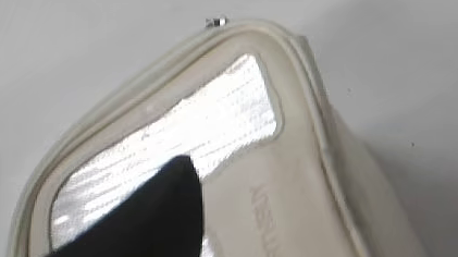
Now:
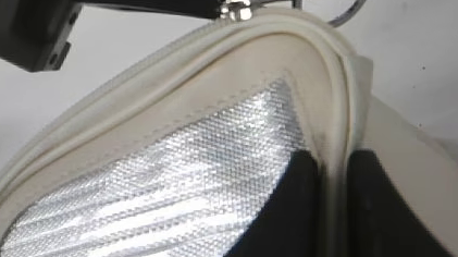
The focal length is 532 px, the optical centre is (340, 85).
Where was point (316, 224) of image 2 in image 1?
on the gripper
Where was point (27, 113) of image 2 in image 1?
out of view
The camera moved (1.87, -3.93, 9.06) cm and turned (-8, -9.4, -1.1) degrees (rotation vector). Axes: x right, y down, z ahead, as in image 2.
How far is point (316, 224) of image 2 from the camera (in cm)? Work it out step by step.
In image 1: it moves with the camera, so can't triangulate
Depth by eye ≈ 9.8 cm
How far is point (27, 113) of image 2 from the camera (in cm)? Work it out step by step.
In image 1: out of view, so can't triangulate
Depth by eye ≈ 38.8 cm
